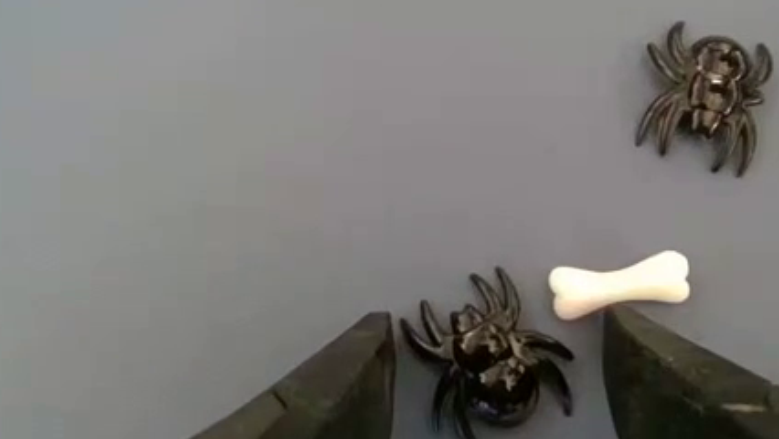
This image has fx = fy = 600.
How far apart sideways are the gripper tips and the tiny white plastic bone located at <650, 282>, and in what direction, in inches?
Right by 1.1 in
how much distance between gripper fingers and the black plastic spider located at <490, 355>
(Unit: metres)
0.003 m
